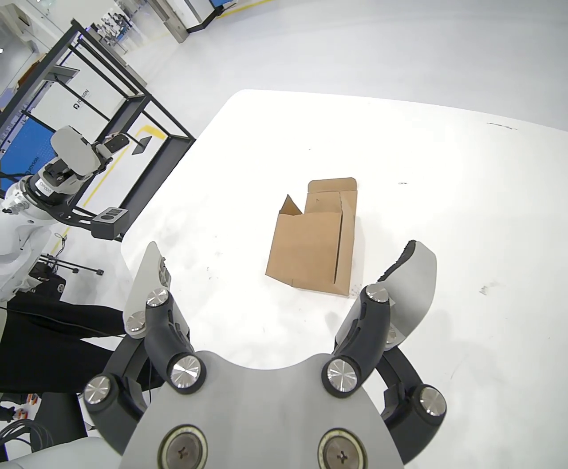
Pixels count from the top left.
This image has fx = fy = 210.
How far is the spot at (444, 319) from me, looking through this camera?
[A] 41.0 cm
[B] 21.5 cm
B
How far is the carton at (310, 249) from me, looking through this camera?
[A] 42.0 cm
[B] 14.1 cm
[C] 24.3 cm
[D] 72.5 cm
C
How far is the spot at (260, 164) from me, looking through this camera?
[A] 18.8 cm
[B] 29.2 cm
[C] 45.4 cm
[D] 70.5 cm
C
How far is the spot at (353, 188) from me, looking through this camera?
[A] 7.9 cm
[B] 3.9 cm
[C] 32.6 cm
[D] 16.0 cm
C
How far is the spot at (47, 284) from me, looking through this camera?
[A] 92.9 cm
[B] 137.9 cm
B
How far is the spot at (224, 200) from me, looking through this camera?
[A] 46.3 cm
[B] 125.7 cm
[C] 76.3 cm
A
